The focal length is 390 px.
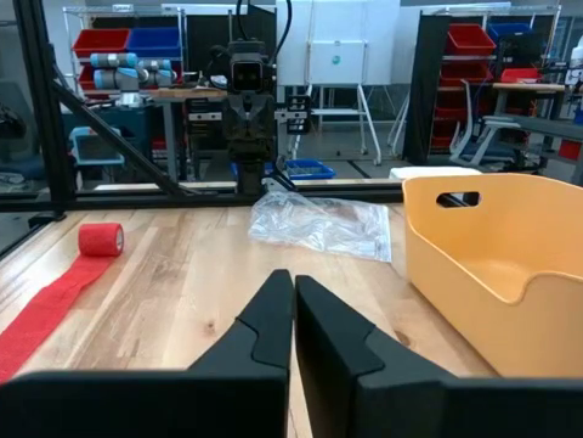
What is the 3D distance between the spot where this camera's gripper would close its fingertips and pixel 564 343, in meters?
0.25

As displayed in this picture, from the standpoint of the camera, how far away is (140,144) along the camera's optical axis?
2.39 metres

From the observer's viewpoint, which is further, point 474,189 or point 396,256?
point 396,256

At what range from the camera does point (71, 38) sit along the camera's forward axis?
12.965 feet

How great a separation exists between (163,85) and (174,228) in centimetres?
264.1

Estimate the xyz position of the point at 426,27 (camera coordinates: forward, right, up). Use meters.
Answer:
(4.371, 1.452, 2.073)

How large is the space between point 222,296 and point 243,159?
34.5 centimetres

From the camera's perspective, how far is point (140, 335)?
374mm

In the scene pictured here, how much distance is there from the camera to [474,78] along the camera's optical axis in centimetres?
421.2

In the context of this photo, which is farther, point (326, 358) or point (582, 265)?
point (582, 265)

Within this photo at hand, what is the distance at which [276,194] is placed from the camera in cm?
75.0

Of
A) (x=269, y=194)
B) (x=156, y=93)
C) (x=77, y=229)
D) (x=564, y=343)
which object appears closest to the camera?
(x=564, y=343)

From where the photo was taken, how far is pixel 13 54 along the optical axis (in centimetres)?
414.0

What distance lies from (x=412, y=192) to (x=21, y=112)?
10.504 ft

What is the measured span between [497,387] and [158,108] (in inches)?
108.78

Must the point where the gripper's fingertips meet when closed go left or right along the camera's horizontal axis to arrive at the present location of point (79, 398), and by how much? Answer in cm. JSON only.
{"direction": "left", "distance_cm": 1.9}

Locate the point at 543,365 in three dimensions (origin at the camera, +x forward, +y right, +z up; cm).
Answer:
(29.1, 17.8, -10.4)

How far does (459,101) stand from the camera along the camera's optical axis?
4.31 meters

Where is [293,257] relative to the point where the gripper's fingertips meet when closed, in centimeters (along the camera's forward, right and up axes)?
(43.5, 0.0, -3.4)

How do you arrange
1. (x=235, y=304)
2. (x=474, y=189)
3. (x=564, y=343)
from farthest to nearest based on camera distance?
(x=474, y=189) → (x=235, y=304) → (x=564, y=343)

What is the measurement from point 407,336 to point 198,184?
62.5cm

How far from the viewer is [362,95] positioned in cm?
483.5

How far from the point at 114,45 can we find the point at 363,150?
313.3cm

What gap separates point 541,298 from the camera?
0.28m

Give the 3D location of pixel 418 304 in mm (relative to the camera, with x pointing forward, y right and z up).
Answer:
(442, 138, -94)

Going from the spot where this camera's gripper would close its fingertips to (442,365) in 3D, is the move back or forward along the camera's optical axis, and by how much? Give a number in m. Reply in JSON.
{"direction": "forward", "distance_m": 0.243}

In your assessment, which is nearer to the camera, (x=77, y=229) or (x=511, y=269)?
(x=511, y=269)
